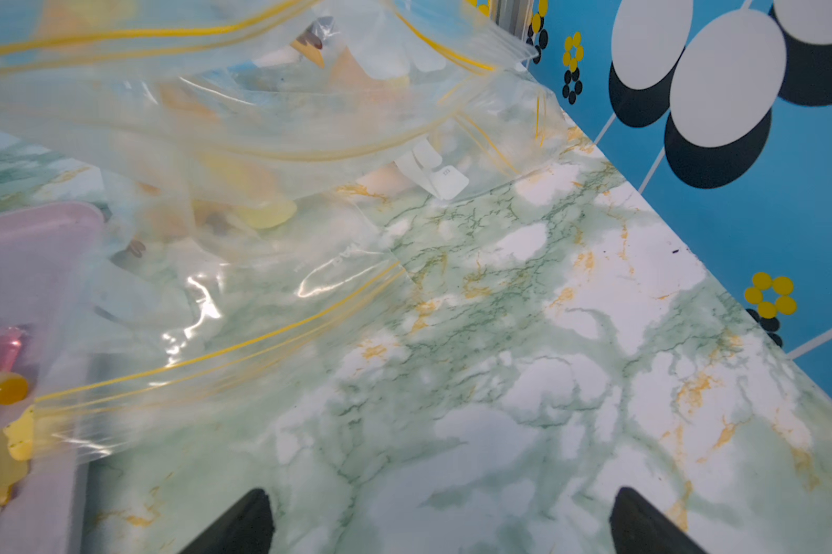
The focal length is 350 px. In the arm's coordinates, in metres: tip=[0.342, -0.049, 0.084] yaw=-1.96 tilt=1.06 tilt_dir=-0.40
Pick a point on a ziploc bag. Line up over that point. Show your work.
Ziploc bag: at (210, 313)
Where the gripper would land: (427, 530)
Offset right in the picture ~ -0.128 m
Offset up in the picture ~ 0.100 m
Picture right, in the arm's axes = (cos(yaw), sin(yaw)) = (cos(-1.96), sin(-1.96)) = (-0.379, -0.925)
Picture up, in the arm's axes = (-sin(yaw), cos(yaw)) = (0.925, -0.379)
Move = offset right * picture right + offset up * picture up = -0.128 * (-0.379, -0.925) + 0.100 * (0.925, -0.379) = (0.141, 0.081) m
Target = tip + move = (0.342, -0.049) + (0.141, 0.081) = (0.483, 0.032) m
Length of the move = sqrt(0.141**2 + 0.081**2) = 0.163 m
Lined up to begin with (within 0.02 m)? 0.163 >= 0.02, so no
